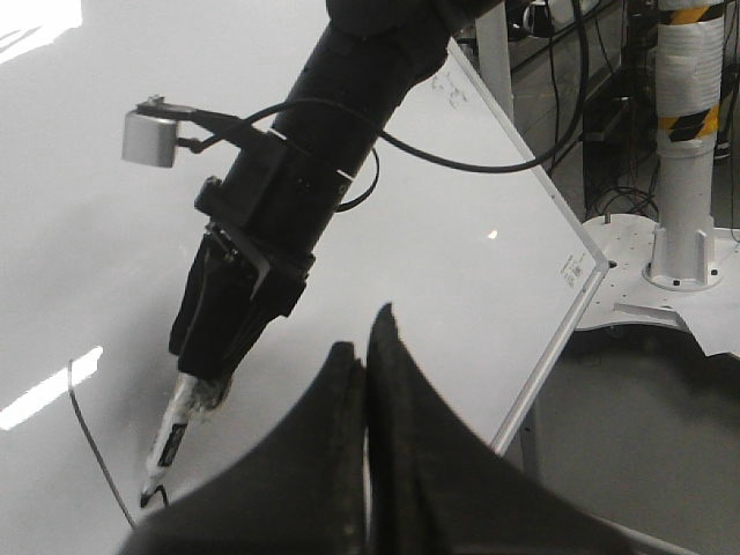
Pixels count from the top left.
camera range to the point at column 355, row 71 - 29.7 centimeters
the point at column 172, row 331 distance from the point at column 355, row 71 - 18.6 centimeters
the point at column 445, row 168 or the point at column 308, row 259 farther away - the point at column 445, row 168
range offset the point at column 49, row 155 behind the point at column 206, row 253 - 8.1 centimeters
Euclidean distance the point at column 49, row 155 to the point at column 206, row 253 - 17.0 centimeters
